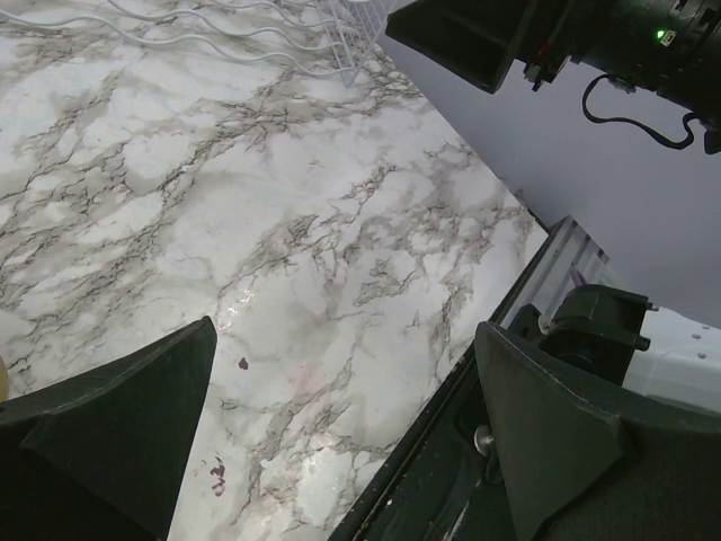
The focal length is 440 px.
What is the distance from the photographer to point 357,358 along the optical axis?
400 millimetres

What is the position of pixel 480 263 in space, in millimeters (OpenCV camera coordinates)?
(141, -16, 535)

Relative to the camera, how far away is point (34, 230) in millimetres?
319

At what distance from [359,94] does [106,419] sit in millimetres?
546

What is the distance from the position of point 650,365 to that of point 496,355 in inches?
11.09

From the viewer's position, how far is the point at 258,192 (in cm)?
42.6

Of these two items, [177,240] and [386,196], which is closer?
[177,240]

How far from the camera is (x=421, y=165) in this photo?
56.2cm

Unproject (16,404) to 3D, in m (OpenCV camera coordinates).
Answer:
(-0.064, 0.024, 0.080)

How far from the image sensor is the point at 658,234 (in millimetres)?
599

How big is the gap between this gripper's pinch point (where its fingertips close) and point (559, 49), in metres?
0.210

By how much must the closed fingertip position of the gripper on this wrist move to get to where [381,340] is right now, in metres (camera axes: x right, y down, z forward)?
(0.023, 0.043, 0.271)

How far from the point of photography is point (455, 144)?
61.6 centimetres

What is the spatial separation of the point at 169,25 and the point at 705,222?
67.8cm

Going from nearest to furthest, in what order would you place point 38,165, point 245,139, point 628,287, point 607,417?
point 607,417
point 38,165
point 245,139
point 628,287

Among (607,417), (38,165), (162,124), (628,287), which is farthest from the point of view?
(628,287)

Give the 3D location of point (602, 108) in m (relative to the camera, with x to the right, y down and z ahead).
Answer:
(0.302, -0.212, 0.554)

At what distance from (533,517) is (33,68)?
479mm

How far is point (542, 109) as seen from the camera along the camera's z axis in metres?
0.596

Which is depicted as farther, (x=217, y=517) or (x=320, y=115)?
(x=320, y=115)

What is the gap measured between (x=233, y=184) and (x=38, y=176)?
5.94 inches

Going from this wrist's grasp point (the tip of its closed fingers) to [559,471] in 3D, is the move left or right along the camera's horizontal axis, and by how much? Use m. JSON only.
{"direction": "right", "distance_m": 0.045}

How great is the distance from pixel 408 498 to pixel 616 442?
341mm

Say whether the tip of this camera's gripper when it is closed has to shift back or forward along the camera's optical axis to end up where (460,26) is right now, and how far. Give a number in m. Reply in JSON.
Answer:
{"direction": "forward", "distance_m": 0.092}

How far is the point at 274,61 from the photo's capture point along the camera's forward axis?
1.691ft

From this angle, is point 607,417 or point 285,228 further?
point 285,228

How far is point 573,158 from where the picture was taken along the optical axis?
1.996 ft
